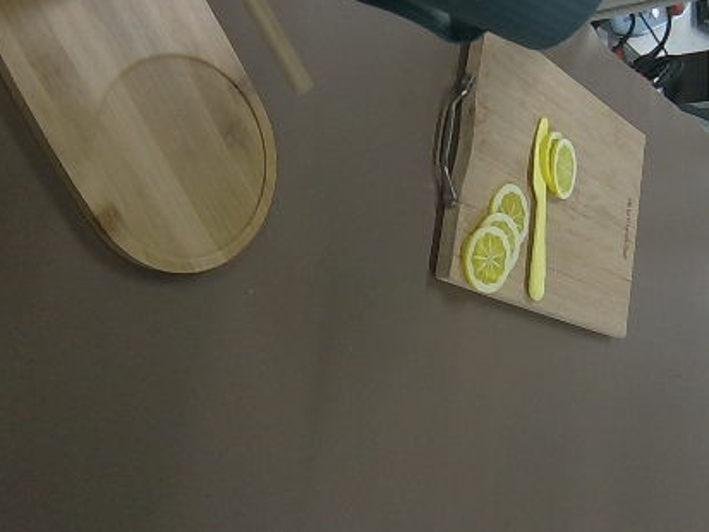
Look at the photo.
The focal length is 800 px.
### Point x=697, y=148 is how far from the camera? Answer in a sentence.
The scene depth at point x=697, y=148 is 106.4 cm.

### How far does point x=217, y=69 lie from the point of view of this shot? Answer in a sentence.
Along the camera's viewing axis, point x=217, y=69 is 49.2 cm out.

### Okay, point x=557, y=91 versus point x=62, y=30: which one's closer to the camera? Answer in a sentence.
Looking at point x=557, y=91 and point x=62, y=30, what sits nearer the lens is point x=62, y=30.

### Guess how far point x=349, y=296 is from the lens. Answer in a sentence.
Point x=349, y=296 sits 59.1 cm from the camera.

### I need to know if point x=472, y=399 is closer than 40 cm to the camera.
No.

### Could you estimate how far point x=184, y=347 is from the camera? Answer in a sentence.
From the look of it, point x=184, y=347 is 49.2 cm from the camera.

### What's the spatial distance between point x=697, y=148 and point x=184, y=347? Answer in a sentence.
Point x=697, y=148 and point x=184, y=347 sit about 83.6 cm from each other.

